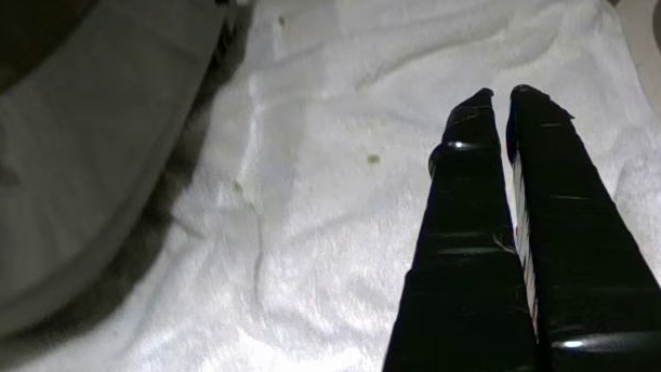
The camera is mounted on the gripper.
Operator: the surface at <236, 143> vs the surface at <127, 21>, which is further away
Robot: The surface at <236, 143>
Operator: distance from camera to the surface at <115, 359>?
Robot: 0.362 m
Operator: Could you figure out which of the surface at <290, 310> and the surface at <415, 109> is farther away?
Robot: The surface at <415, 109>
